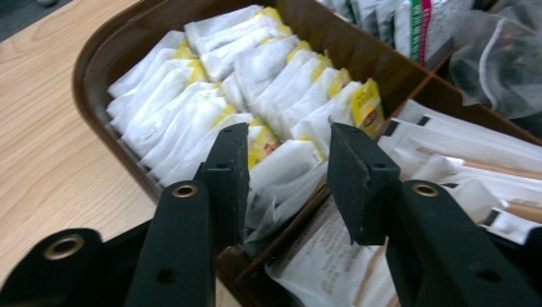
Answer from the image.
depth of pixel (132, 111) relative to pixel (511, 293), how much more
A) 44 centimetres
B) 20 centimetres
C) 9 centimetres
C
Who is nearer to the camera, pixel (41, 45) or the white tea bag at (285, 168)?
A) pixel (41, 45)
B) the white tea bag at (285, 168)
B
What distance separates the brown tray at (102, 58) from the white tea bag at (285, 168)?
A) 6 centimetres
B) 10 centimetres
B
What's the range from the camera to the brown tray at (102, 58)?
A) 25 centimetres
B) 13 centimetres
B
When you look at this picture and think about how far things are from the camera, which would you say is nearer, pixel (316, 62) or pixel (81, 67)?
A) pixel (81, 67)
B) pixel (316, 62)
A
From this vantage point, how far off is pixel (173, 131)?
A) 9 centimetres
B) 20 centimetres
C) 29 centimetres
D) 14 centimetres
D
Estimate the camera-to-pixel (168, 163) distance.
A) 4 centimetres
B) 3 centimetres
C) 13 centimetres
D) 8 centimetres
C
